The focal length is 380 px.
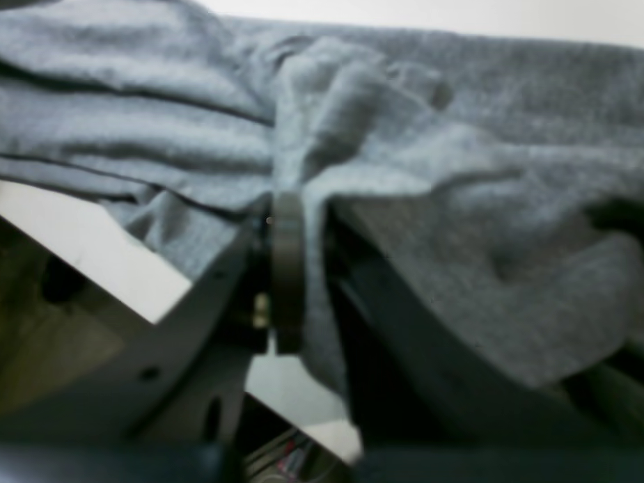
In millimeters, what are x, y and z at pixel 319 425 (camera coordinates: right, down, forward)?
(-2, 103, 213)

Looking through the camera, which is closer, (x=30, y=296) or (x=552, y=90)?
(x=552, y=90)

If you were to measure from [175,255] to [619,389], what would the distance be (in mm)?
236

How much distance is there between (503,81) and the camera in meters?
0.17

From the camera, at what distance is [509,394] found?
0.185 feet

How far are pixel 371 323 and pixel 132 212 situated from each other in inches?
9.63

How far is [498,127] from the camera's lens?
0.566 ft

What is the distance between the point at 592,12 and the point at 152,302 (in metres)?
0.30

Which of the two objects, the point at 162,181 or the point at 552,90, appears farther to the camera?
the point at 162,181

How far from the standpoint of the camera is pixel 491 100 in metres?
0.18

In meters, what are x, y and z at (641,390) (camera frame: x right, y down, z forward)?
(0.122, 0.057, 0.153)

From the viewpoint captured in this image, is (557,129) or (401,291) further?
(557,129)

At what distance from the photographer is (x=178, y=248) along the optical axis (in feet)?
0.80

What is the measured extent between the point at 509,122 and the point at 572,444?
0.505 feet

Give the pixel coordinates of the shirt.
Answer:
(477, 131)

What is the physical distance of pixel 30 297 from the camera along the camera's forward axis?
4.589 feet

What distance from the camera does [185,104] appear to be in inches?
9.93

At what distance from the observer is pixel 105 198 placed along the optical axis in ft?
0.91
